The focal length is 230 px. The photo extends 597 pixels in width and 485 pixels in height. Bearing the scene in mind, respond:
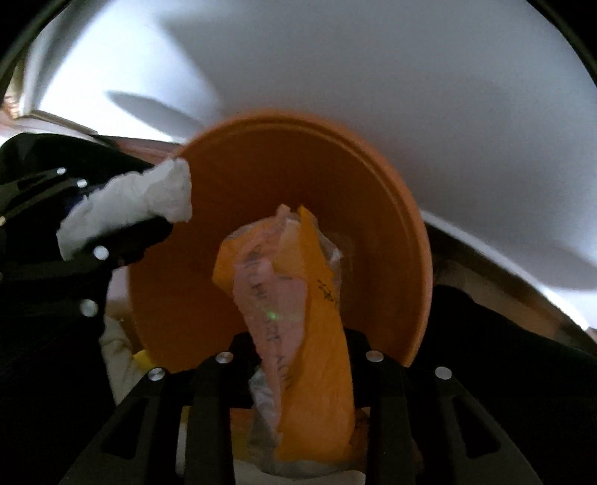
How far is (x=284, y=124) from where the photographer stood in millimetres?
121

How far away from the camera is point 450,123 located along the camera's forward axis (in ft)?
0.271

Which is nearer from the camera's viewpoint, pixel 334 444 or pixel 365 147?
pixel 334 444

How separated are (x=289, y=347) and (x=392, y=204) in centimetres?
9.5

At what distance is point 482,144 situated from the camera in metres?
0.081

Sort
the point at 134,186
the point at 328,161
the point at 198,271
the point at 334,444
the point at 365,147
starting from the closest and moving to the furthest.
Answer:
the point at 334,444, the point at 134,186, the point at 365,147, the point at 328,161, the point at 198,271

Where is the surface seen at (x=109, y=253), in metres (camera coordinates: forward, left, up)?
(0.073, 0.083, 0.002)

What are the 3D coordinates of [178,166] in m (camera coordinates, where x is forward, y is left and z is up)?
(0.091, 0.058, 0.043)

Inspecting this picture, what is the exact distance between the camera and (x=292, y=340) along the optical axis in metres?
0.063

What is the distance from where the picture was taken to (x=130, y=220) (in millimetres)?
83

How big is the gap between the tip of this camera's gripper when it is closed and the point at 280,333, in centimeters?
6.7

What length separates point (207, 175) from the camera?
6.45 inches

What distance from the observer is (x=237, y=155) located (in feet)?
0.501

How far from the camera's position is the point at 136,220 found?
0.278ft

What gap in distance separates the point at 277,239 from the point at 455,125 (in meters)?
0.106

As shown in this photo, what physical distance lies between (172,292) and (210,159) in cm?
13.3

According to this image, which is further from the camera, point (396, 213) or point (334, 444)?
point (396, 213)

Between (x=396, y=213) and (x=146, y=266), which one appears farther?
(x=146, y=266)

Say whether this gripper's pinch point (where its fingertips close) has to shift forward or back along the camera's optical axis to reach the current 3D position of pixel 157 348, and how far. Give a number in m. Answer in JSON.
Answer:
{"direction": "forward", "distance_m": 0.039}

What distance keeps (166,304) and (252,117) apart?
181mm

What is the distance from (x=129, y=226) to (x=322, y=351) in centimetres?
9.9

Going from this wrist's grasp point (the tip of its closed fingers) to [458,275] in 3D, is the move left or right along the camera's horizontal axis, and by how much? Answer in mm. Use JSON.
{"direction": "right", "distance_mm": 230}

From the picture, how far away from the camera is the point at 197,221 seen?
0.204m

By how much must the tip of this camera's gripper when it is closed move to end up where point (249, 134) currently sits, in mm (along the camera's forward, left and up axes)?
(4, 36, 119)

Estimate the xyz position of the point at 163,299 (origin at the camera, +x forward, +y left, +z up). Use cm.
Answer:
(19.1, 13.2, -4.0)

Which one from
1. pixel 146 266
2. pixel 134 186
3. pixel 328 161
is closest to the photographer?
pixel 134 186
